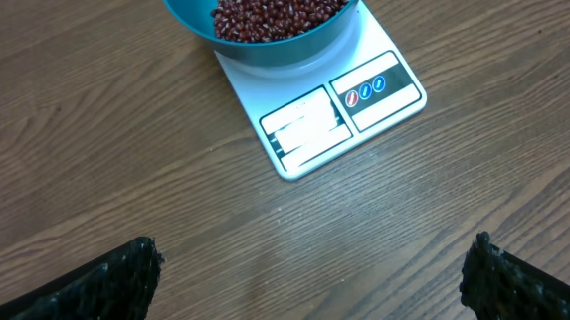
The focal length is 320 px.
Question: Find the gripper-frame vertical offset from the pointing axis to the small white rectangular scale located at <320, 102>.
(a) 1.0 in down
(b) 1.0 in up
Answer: a

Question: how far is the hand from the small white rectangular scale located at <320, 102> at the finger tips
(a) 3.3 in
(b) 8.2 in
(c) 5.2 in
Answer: b

